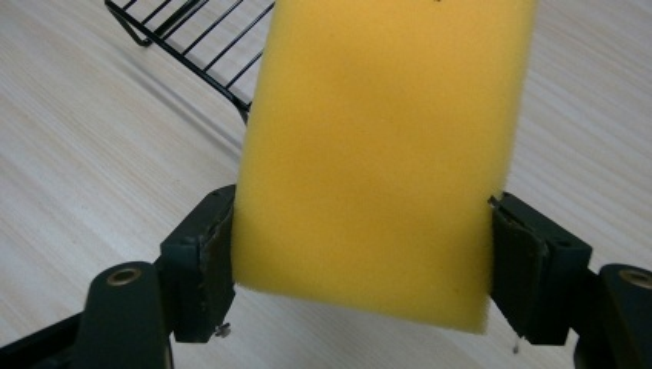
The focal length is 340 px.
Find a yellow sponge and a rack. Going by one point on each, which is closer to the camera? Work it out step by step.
Yellow sponge: pixel (382, 129), depth ≈ 8.7 cm
Rack: pixel (209, 33), depth ≈ 24.3 cm
Comparison: 8.7 < 24.3
Closer to the camera: yellow sponge
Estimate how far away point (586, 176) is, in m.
0.22
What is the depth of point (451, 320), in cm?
8.7
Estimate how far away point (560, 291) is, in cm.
6.8
